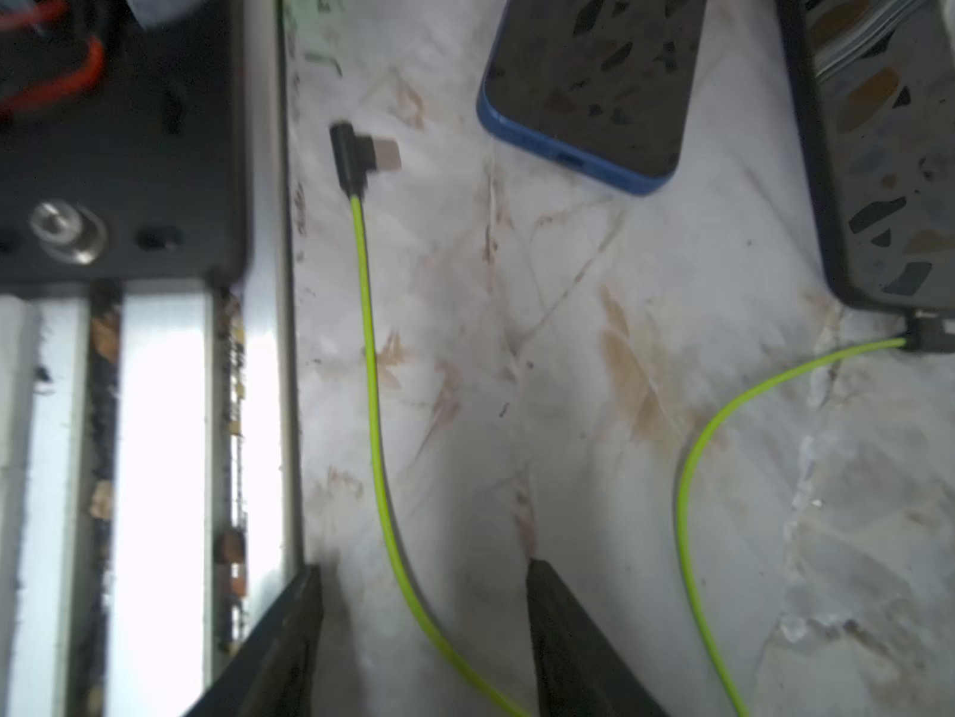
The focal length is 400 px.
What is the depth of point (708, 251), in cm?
13.9
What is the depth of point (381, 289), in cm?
11.8
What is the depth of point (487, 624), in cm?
10.4
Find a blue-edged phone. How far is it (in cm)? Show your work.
Pixel: (587, 85)
Opposite edges: (488, 66), (688, 100)
Apparent span = √((688 − 488)² + (100 − 66)²) = 203 px
Actual span ≈ 7.3 cm
Depth = focal length × actual span ÷ apparent span = 400 × 7.3 ÷ 203 = 14.4 cm
